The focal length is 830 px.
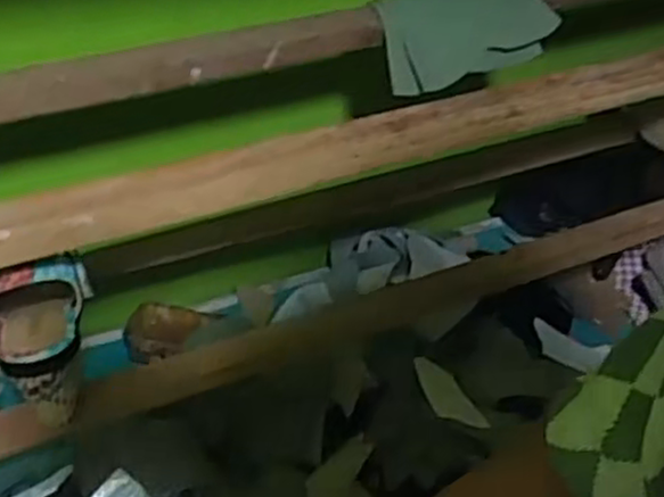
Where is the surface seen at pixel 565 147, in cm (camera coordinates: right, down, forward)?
(27.4, -11.9, 99.0)

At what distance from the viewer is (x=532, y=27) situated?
792 mm

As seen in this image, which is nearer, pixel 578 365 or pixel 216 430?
pixel 216 430

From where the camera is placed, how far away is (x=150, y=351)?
3.223 feet

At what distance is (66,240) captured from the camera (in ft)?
1.744

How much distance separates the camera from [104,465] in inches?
32.51

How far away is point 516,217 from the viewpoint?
127.4 cm

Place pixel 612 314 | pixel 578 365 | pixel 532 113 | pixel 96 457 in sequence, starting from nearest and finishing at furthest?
pixel 532 113
pixel 96 457
pixel 578 365
pixel 612 314

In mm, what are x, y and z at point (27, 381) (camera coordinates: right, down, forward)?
(-216, 95, 582)

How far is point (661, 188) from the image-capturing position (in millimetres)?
1292

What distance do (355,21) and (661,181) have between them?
0.732m

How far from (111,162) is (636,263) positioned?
0.738m

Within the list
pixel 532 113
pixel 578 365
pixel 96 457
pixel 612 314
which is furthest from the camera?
pixel 612 314

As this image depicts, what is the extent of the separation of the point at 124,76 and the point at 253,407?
389 mm

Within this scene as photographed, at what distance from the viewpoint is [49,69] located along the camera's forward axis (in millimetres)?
635

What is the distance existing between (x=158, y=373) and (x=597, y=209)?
835 millimetres

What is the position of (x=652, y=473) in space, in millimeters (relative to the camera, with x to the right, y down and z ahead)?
(147, 104, 386)

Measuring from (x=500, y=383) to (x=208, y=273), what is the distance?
404mm

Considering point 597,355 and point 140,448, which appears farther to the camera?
point 597,355

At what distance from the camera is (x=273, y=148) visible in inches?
23.39

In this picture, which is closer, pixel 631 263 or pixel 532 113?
pixel 532 113

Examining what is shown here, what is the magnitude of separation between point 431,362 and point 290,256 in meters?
0.268

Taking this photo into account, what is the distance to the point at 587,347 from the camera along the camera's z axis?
108.0cm
